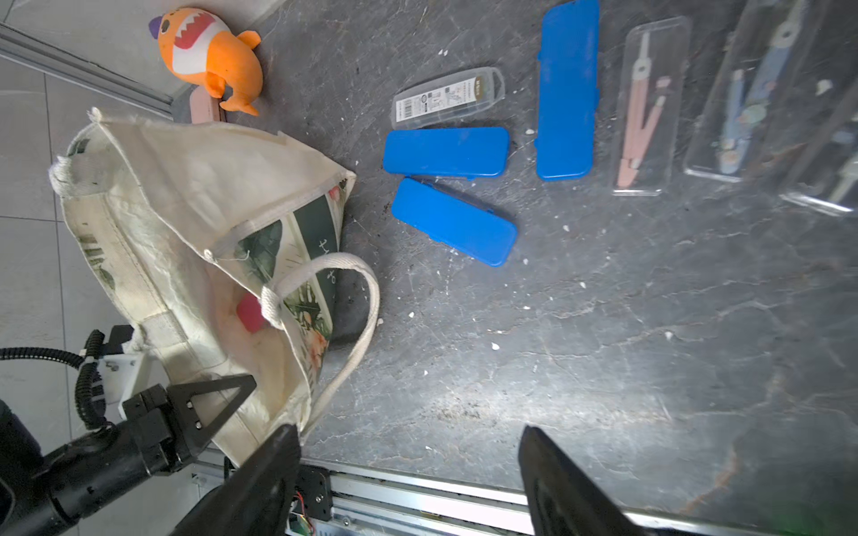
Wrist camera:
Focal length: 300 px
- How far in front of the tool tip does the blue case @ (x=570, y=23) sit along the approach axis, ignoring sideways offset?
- 12.0 in
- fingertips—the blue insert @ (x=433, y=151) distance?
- 12.8 in
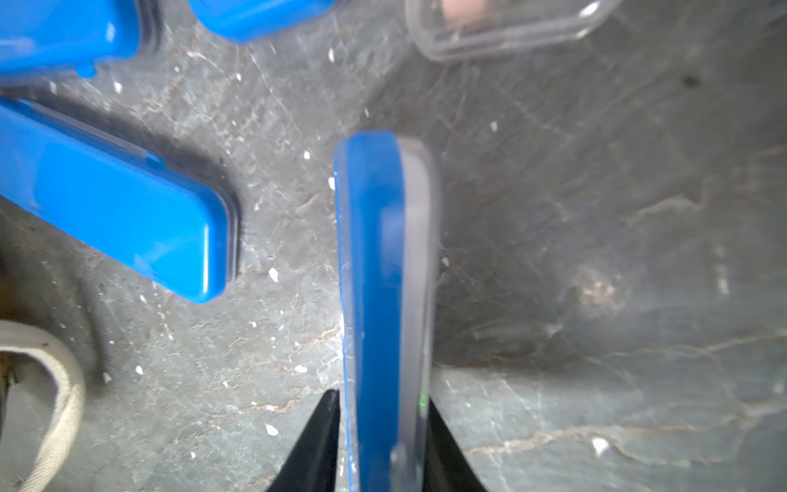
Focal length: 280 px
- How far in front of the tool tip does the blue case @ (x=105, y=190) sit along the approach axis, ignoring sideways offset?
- 2.0 in
